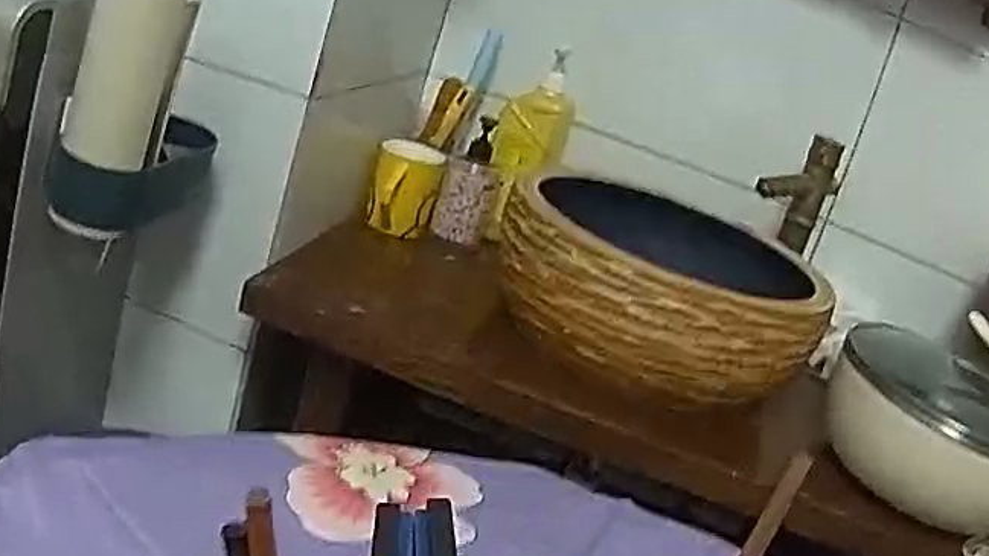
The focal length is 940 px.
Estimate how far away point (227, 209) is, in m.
1.00
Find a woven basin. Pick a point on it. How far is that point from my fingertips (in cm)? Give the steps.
Where the fingertips would meet: at (416, 530), depth ≈ 13.1 cm
Woven basin: at (660, 296), depth ≈ 85.0 cm
Forward = object depth − fingertip depth = 85.0 − 13.1 = 71.9 cm
Right of the fingertips ≈ 22.5 cm
Down from the fingertips ≈ -2.6 cm
Straight-line distance = √(forward² + right² + down²) = √(71.9² + 22.5² + (-2.6)²) = 75.4 cm
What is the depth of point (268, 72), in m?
0.94
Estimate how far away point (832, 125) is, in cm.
115.5
